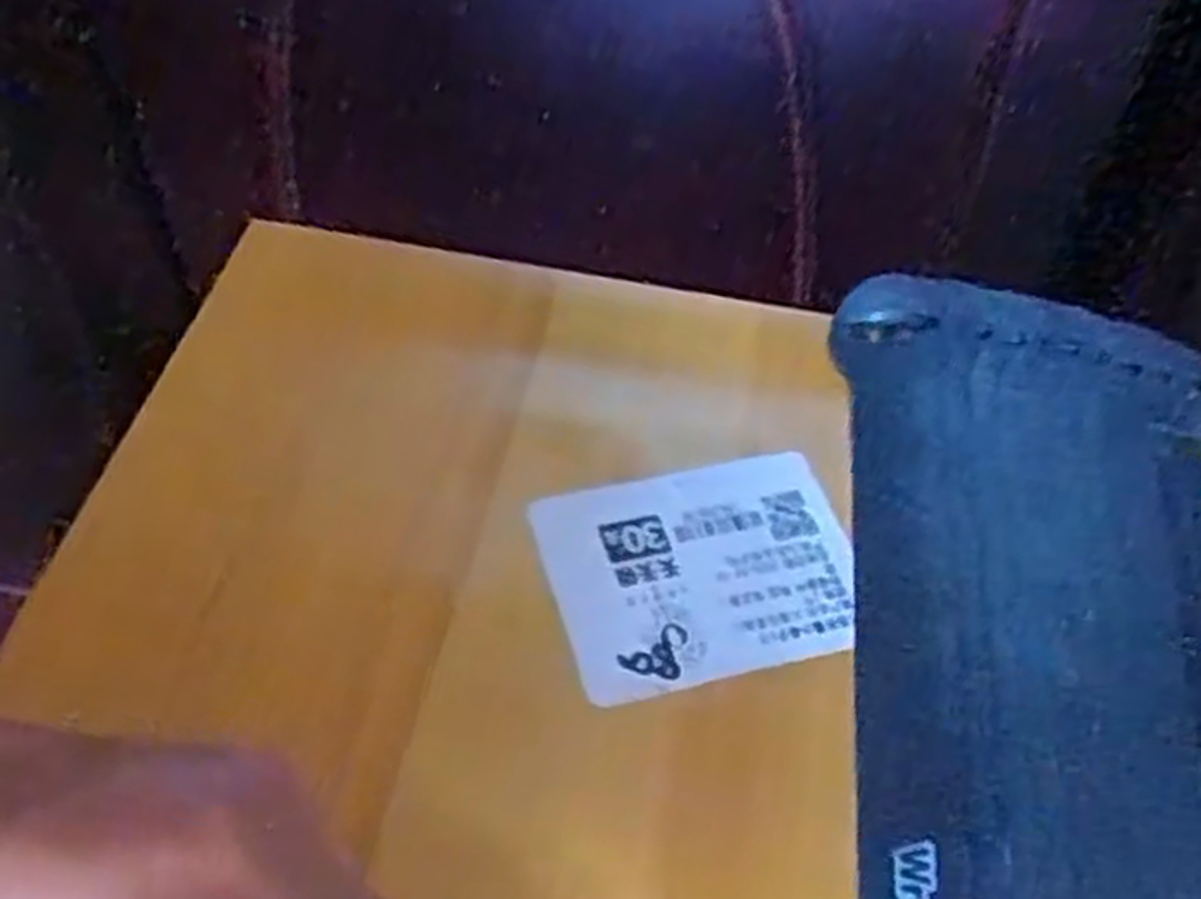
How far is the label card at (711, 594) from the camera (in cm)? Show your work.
Opposite edges: (557, 609), (849, 537)
Real span ≈ 5.9 cm
Span in the image = √((849 - 557)² + (609 - 537)²) = 301 px
Focal length ≈ 1260 px
Depth = focal length × real span / span in the image = 1260 × 5.9 / 301 = 24.7 cm
